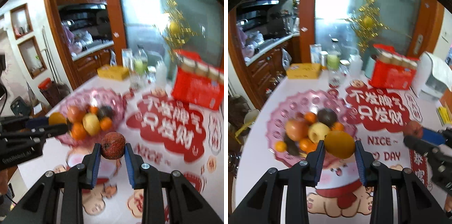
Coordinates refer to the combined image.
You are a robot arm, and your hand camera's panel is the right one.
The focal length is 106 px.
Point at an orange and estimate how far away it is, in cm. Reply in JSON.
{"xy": [339, 144], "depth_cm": 10.6}
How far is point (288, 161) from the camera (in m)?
0.227
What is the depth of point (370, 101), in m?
0.461
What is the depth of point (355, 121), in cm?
39.1
